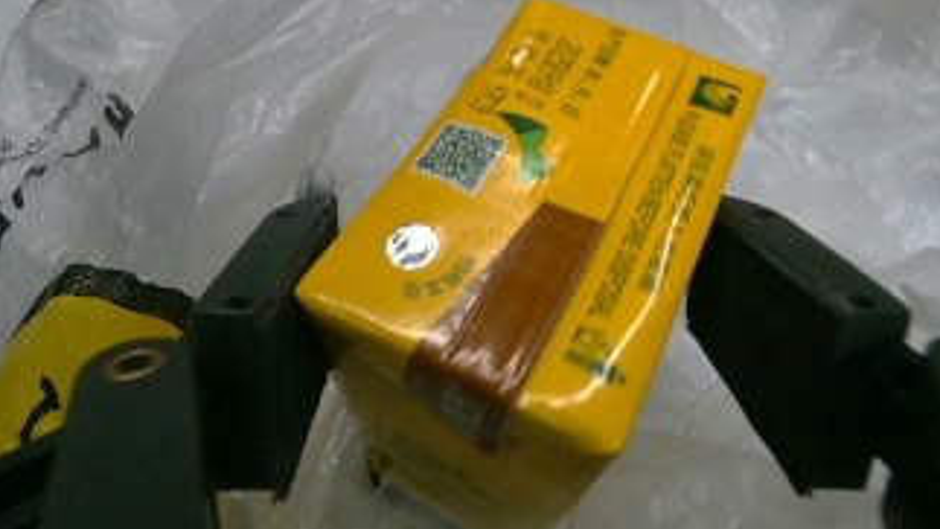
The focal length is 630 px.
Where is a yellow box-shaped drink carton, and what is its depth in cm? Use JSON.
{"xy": [490, 292], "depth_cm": 6.4}
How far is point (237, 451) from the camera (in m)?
0.068
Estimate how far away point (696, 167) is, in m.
0.082
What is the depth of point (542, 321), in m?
0.062
